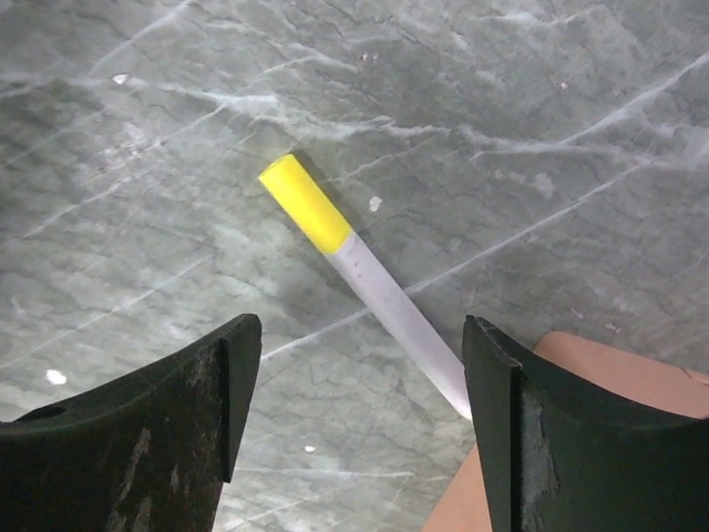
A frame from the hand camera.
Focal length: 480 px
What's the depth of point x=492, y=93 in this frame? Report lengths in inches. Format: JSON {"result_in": 5.4}
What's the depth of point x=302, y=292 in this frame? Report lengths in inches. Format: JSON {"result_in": 6.5}
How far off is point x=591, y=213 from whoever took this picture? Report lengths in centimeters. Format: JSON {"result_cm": 15.5}
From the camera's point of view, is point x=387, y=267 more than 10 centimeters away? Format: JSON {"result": true}
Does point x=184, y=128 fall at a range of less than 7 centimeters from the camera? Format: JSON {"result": false}
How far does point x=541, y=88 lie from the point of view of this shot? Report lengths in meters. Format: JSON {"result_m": 0.137}
